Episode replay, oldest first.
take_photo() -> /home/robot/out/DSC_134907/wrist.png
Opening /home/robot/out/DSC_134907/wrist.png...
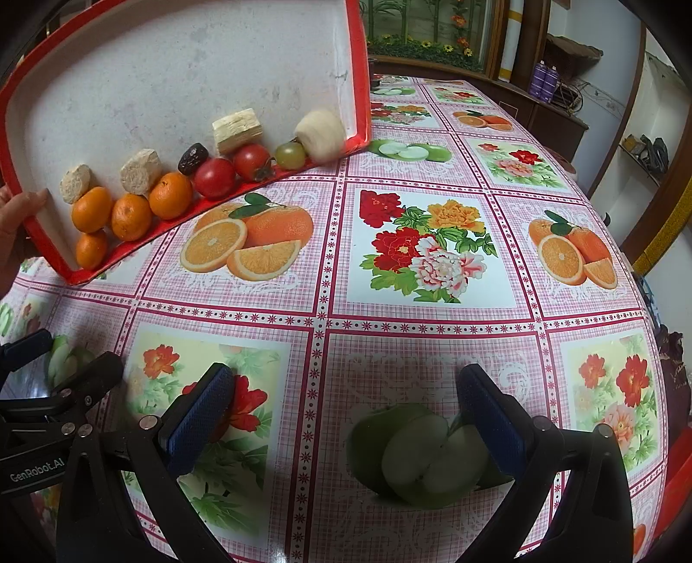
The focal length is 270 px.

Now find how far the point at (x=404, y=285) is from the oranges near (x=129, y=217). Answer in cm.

19.2

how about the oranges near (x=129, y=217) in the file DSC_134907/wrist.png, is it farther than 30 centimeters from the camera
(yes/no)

No.

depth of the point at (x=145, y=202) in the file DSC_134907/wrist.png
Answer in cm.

14.8

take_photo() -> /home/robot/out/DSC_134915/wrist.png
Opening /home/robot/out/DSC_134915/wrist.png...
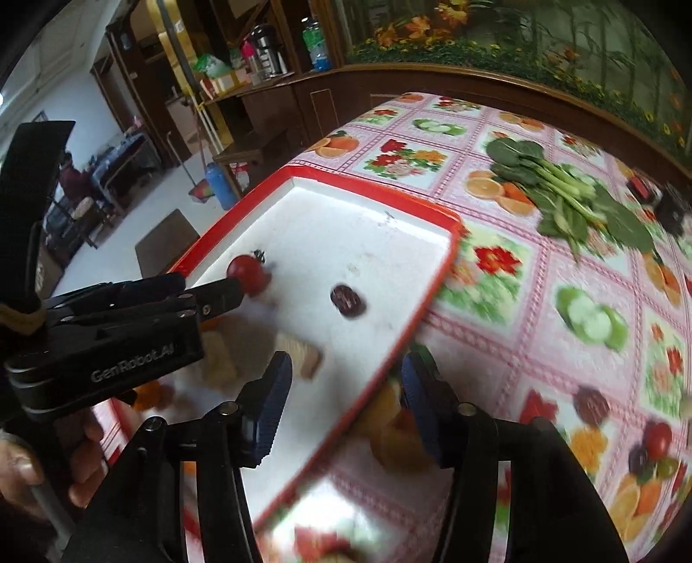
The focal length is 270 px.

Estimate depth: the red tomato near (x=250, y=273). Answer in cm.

19.8

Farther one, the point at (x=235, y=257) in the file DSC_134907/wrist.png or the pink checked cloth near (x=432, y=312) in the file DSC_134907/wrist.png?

point at (x=235, y=257) in the file DSC_134907/wrist.png

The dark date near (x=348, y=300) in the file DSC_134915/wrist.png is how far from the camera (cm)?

17.8

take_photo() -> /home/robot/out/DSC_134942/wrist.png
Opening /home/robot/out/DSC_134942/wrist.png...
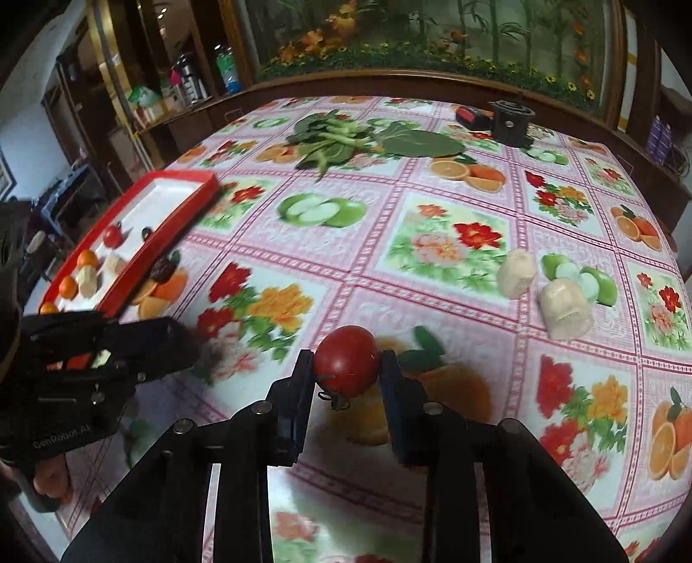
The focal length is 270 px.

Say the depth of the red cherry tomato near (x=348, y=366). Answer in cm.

10.3

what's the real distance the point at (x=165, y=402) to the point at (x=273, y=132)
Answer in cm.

43.3

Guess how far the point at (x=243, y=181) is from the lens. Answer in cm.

29.7

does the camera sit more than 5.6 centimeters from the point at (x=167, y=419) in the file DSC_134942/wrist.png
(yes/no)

Yes.

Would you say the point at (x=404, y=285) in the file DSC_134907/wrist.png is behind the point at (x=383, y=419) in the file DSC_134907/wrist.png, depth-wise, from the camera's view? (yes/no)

Yes.

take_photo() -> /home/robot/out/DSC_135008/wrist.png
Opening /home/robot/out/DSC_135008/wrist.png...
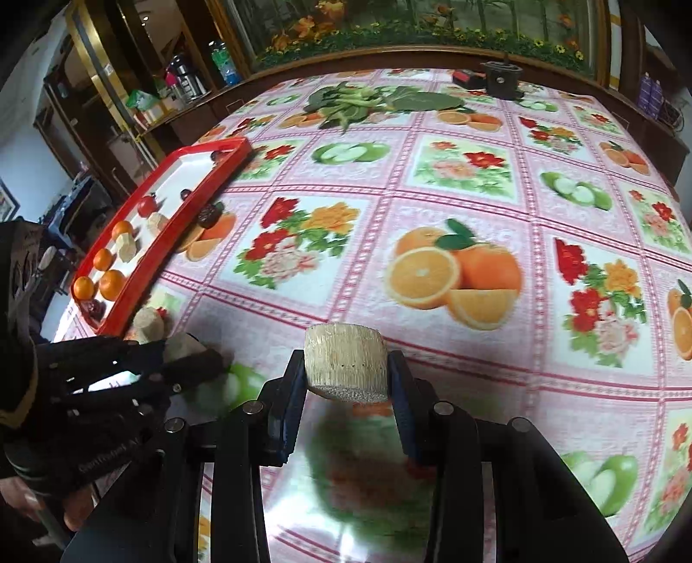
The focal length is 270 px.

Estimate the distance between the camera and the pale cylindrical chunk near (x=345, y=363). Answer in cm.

9.8

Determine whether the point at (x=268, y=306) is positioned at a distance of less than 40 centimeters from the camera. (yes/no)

Yes.

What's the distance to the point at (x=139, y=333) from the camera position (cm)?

16.5

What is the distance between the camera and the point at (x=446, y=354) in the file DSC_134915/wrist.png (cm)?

16.2

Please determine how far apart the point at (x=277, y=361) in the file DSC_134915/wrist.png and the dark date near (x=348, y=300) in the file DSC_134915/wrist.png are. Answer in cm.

8.0

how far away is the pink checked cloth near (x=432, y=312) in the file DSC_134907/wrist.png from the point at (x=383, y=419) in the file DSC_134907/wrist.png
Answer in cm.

5.9

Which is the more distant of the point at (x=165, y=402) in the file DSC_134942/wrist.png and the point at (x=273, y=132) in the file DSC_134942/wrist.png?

point at (x=273, y=132) in the file DSC_134942/wrist.png

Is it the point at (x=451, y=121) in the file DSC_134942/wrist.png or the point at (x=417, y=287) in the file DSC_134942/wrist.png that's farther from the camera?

point at (x=451, y=121) in the file DSC_134942/wrist.png

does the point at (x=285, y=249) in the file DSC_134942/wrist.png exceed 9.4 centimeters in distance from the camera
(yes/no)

Yes.

